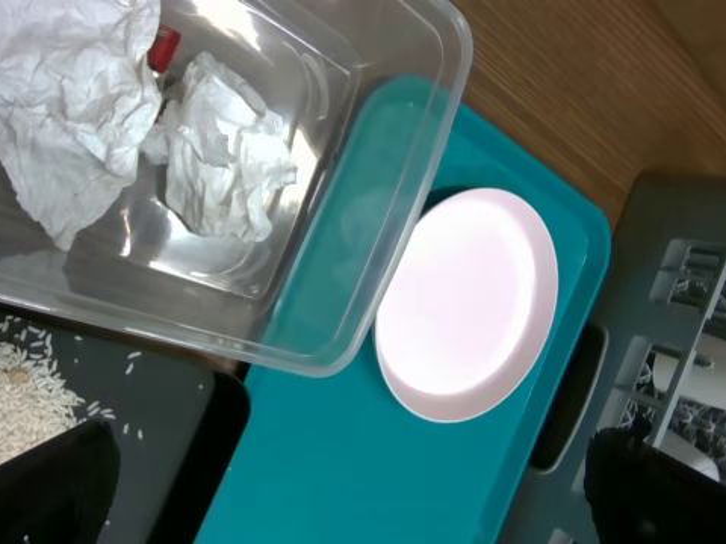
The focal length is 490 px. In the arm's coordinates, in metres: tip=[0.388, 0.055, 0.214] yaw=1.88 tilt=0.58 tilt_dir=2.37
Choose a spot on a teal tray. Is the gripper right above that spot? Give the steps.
Teal tray: pixel (350, 473)
Spot straight below the gripper: (161, 264)
Error right in the image: about 0.126 m
Error up in the image: about -0.176 m
Image right, in the arm's axes = (cos(yaw), sin(yaw)) = (cos(1.88), sin(1.88)) = (-0.304, 0.953)
Image up, in the arm's axes = (-sin(yaw), cos(yaw)) = (-0.953, -0.304)
Move = error right * image right + error up * image up = 0.126 * (-0.304, 0.953) + (-0.176) * (-0.953, -0.304) = (0.129, 0.174) m
Target = tip + move = (0.388, 0.055) + (0.129, 0.174) = (0.517, 0.229) m
Distance to move = sqrt(0.129^2 + 0.174^2) = 0.217 m
Lined up (within 0.02 m)? 0.217 >= 0.02, so no
